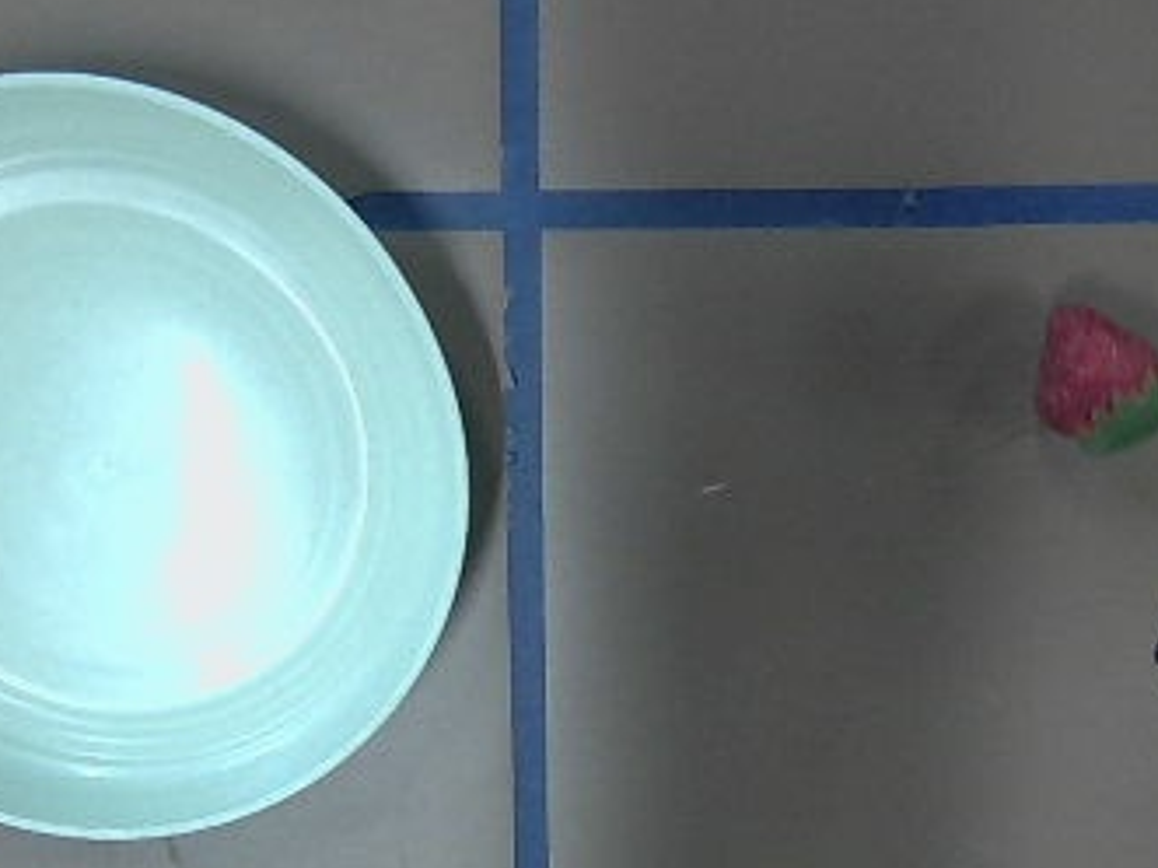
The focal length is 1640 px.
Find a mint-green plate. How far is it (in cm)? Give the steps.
Pixel: (82, 453)
Opposite edges: (80, 78), (80, 834)
Span in the image = 834 - 78 = 756 px
Physical span ≈ 19.6 cm
Distance = focal length · physical span / span in the image = 1640 · 19.6 / 756 = 42.5 cm
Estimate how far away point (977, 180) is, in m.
0.418
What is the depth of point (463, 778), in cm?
46.5
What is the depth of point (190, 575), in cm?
44.4
